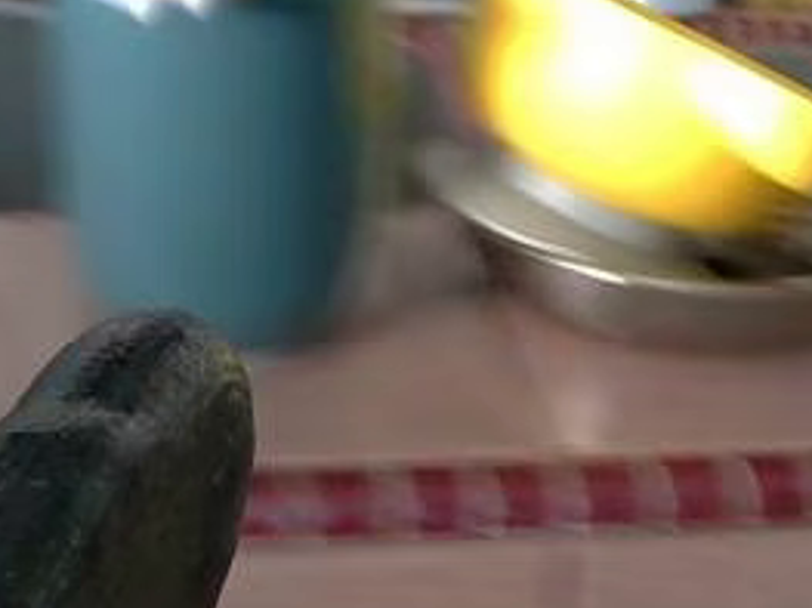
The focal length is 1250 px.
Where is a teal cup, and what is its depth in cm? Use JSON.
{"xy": [220, 131], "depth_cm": 26.4}
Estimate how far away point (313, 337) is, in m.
0.305
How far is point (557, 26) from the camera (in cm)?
30.0
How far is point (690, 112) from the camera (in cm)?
29.0
